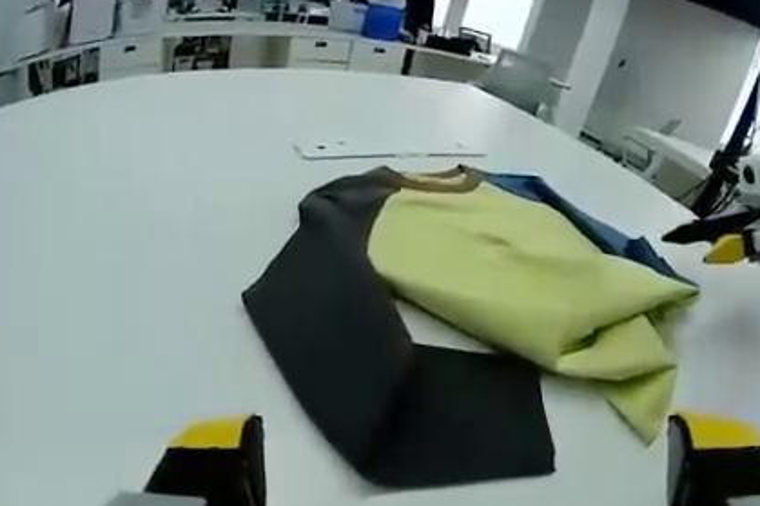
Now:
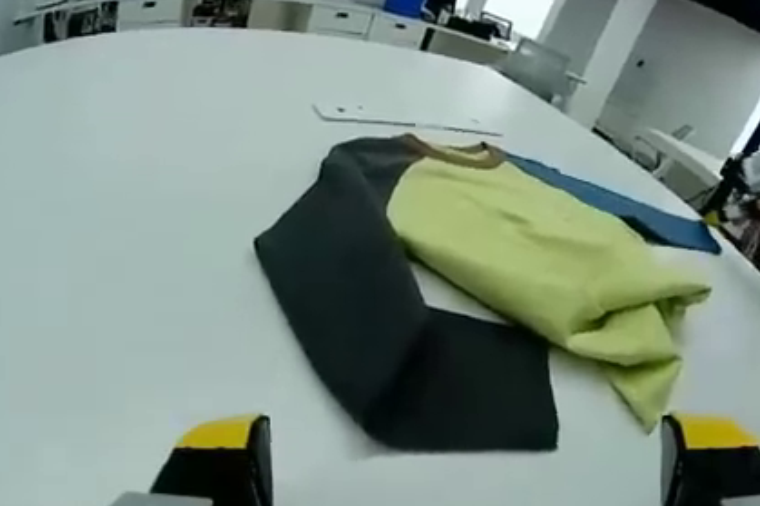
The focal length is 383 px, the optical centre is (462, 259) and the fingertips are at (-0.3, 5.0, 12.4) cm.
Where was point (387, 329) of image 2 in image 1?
[376, 370]
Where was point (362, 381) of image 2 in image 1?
[354, 424]
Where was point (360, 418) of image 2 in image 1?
[354, 461]
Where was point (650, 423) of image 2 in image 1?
[650, 435]
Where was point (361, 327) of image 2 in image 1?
[350, 371]
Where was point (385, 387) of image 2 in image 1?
[377, 427]
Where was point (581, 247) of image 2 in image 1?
[564, 264]
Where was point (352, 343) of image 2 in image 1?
[342, 388]
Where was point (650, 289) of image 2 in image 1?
[638, 299]
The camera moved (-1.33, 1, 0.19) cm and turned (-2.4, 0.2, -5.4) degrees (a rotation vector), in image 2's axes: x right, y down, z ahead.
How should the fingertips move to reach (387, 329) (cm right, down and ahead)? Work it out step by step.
Same point in image 1: (376, 370)
Lens distortion: too large to triangulate
Depth ~ 19.1 cm
Right of the camera ~ -3.9 cm
Down from the camera ~ 3.6 cm
Offset = (right, down, depth) - fingertips = (-3.9, 3.6, 19.1) - (-0.3, 5.0, 12.4) = (-3.6, -1.4, 6.7) cm
Would the fingertips close on that exact spot? no
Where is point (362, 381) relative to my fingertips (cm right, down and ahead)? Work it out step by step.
Same point in image 1: (354, 424)
Lens distortion: too large to triangulate
Depth ~ 16.6 cm
Right of the camera ~ -4.6 cm
Down from the camera ~ 5.6 cm
Offset = (right, down, depth) - fingertips = (-4.6, 5.6, 16.6) - (-0.3, 5.0, 12.4) = (-4.3, 0.6, 4.2) cm
Would the fingertips close on that exact spot? no
